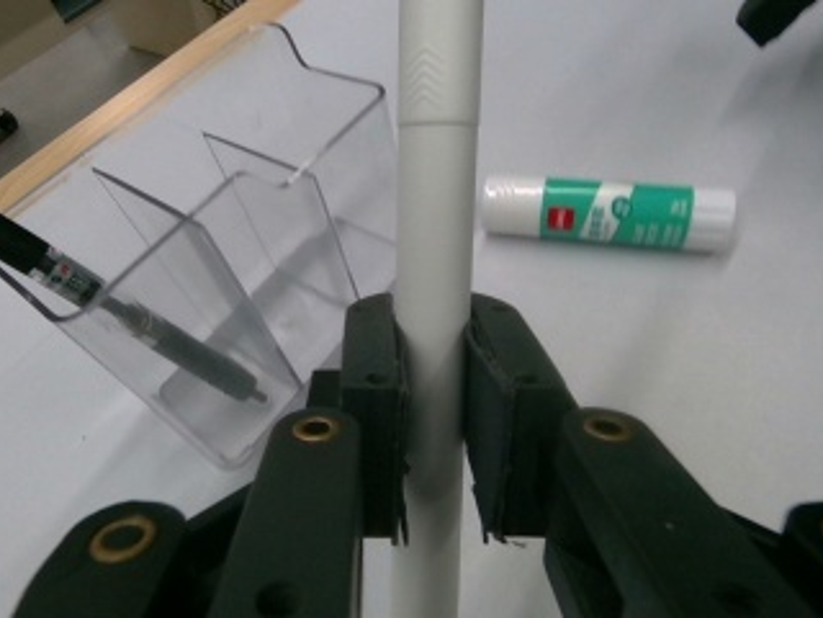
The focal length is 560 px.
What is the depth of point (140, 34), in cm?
192.8
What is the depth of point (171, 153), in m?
0.202
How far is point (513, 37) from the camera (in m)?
0.355
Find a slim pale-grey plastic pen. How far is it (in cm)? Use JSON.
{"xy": [438, 194], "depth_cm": 8.2}
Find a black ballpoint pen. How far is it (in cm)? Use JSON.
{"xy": [16, 238], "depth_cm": 16.1}
